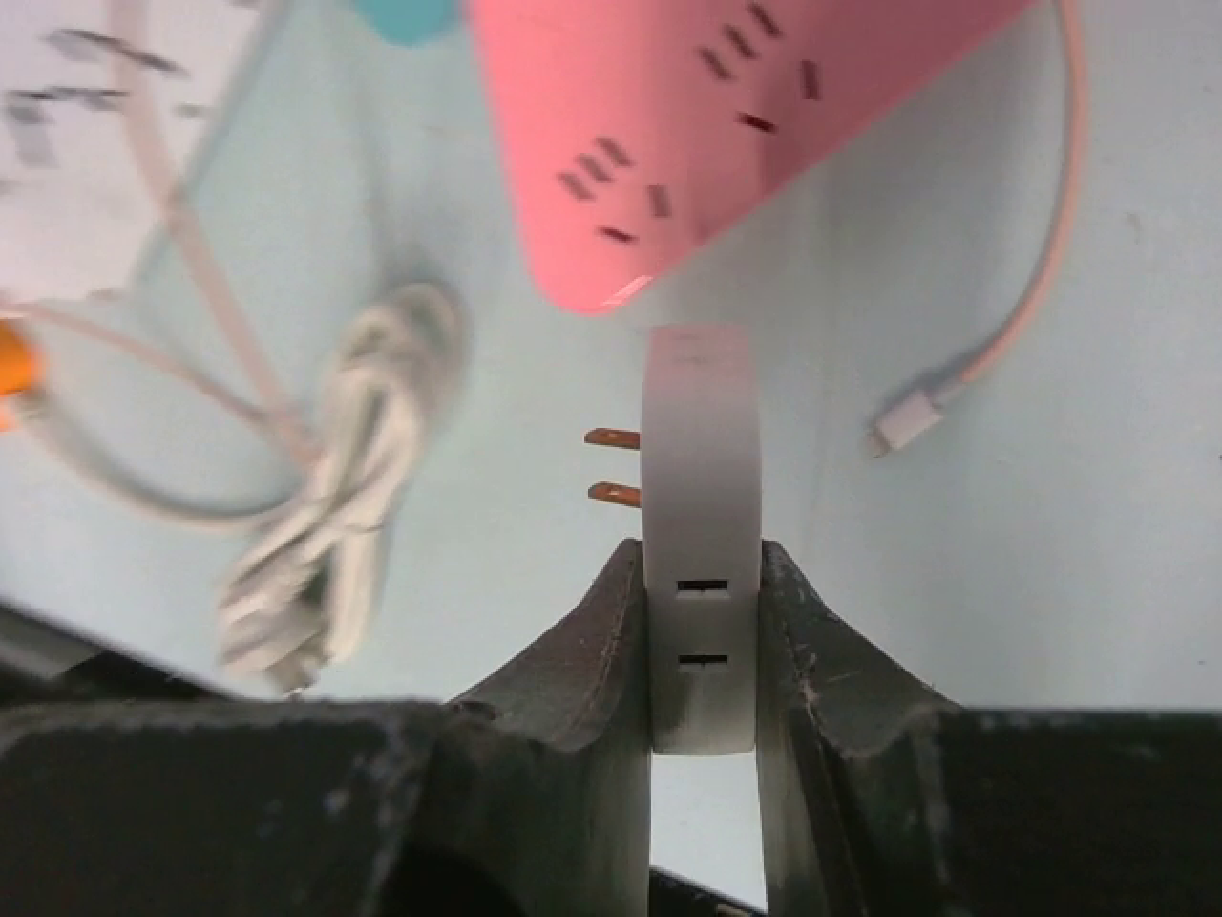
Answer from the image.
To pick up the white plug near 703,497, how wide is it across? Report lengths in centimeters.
1.6 cm
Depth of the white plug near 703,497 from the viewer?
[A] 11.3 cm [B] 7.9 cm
[A]
